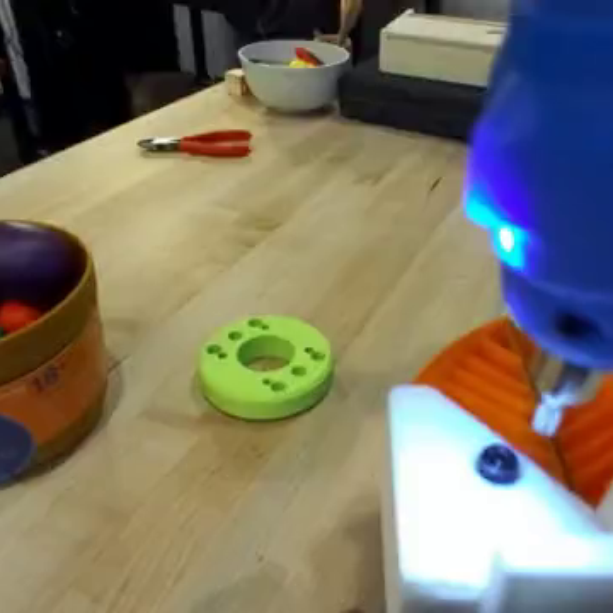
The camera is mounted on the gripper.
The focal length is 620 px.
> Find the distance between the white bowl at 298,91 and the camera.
About 81.5 cm
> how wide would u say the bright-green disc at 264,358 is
About 8.6 cm
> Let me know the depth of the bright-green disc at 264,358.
About 42.7 cm
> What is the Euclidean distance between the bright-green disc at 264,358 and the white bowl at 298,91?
About 50.5 cm
